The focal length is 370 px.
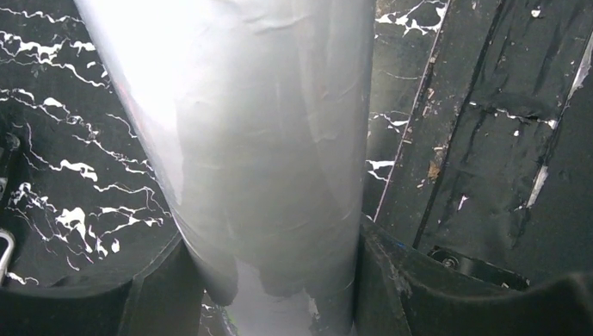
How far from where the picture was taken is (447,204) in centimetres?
29.3

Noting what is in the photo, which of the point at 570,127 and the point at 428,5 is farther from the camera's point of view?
the point at 428,5

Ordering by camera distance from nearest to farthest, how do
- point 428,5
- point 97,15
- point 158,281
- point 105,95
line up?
point 97,15 → point 158,281 → point 428,5 → point 105,95

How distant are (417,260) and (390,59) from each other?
24.4 cm

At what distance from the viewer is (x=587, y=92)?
26.8cm

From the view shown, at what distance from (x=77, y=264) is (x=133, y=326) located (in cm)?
37.3

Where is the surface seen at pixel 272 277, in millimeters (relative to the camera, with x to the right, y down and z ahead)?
(-6, 27, 92)

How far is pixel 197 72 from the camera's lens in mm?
62

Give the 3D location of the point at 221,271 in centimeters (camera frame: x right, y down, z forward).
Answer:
(-1.9, 2.6, 9.4)

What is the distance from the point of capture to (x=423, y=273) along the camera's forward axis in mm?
82

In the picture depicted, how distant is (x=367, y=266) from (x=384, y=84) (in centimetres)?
22.7

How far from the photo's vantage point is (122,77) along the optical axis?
6.7cm

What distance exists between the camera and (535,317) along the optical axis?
4.2cm

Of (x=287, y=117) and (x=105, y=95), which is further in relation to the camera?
(x=105, y=95)

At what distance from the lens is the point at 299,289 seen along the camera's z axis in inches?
3.77

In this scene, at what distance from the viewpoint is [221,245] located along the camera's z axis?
3.42 inches

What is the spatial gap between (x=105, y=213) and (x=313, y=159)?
36.0 centimetres

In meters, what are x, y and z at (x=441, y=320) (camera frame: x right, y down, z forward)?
(0.022, 0.024, 0.059)

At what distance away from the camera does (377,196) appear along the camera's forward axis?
0.997ft

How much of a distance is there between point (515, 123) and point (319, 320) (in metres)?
0.247

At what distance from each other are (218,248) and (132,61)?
4.6 centimetres

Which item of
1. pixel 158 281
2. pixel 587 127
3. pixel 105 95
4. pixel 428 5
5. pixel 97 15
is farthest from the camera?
pixel 105 95

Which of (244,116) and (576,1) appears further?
(576,1)
